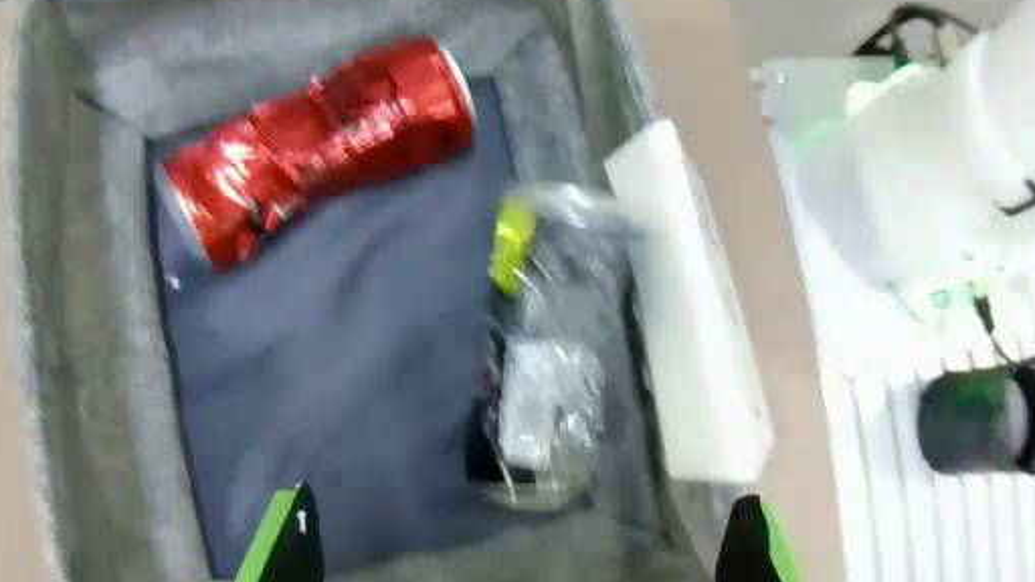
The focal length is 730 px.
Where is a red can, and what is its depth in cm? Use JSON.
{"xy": [393, 112], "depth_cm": 29.7}
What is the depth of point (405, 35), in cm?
30.5
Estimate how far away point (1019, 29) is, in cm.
22.6
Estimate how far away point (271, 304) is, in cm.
31.2
